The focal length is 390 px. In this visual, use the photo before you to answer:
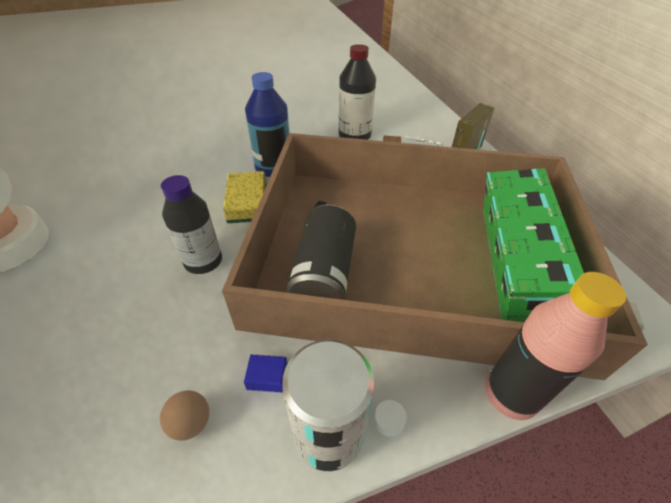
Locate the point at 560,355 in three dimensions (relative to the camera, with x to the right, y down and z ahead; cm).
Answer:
(16.8, 7.7, 28.9)

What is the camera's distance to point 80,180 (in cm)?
62.3

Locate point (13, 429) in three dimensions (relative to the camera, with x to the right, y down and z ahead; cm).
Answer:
(-30.5, 16.9, 36.6)

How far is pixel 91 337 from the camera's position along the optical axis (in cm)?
43.3

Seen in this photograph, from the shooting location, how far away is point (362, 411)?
10.43 inches

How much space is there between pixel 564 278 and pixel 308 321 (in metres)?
0.265

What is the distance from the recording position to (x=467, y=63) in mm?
1198

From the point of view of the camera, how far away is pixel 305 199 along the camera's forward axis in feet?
1.944

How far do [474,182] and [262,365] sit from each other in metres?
0.416

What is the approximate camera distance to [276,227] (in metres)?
0.545

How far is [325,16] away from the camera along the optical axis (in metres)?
1.179

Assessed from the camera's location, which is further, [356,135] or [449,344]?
[356,135]

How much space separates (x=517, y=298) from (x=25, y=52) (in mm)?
1246

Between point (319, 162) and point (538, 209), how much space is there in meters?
0.319

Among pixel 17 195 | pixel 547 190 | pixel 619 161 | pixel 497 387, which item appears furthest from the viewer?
pixel 619 161

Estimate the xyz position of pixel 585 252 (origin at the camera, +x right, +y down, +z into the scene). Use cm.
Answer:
(29.4, 0.1, 45.7)

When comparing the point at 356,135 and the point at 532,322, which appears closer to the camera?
the point at 532,322

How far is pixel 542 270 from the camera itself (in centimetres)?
40.5

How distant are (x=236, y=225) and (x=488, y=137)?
934mm

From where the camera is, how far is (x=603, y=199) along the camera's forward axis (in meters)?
0.875

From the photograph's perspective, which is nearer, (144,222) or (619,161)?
(144,222)

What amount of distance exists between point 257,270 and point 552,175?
443mm

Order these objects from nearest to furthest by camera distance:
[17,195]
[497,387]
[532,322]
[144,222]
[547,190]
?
1. [532,322]
2. [497,387]
3. [547,190]
4. [144,222]
5. [17,195]
